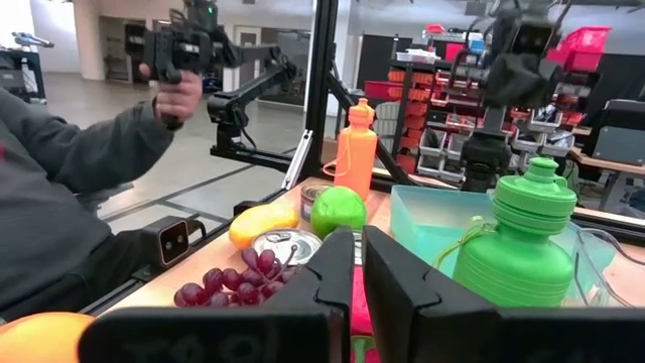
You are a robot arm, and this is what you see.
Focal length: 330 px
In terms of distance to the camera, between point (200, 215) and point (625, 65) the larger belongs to point (625, 65).
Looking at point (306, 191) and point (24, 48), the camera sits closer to point (306, 191).
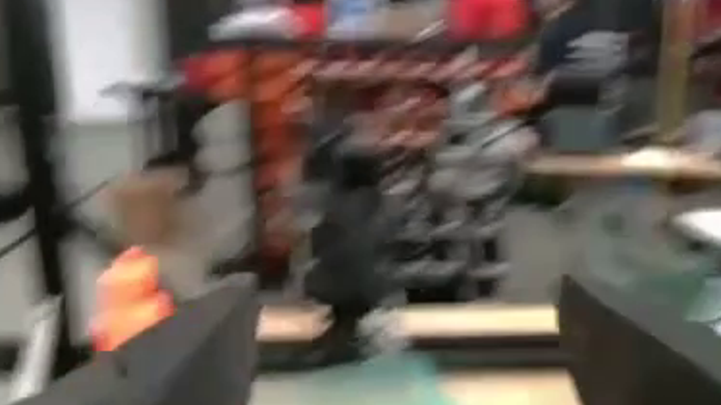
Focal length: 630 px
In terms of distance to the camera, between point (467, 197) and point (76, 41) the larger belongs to point (76, 41).
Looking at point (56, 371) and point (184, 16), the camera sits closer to point (56, 371).
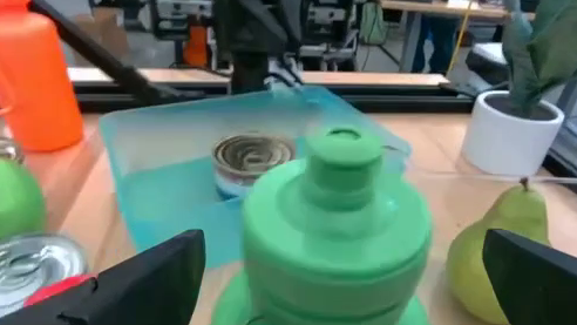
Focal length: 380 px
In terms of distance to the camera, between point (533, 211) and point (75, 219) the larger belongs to point (75, 219).
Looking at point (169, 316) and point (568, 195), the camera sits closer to point (169, 316).
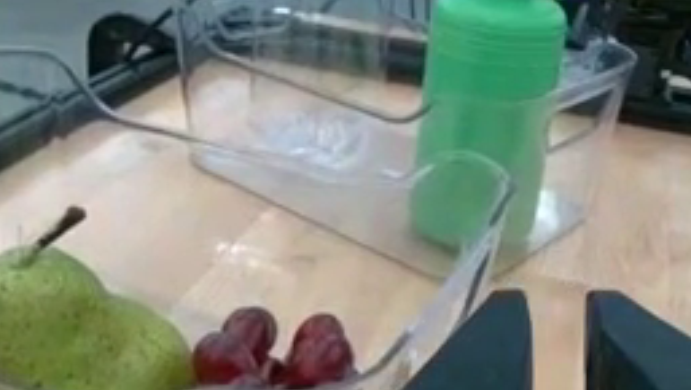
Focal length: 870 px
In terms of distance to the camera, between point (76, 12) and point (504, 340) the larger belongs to point (76, 12).
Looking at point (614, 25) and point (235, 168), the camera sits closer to point (235, 168).
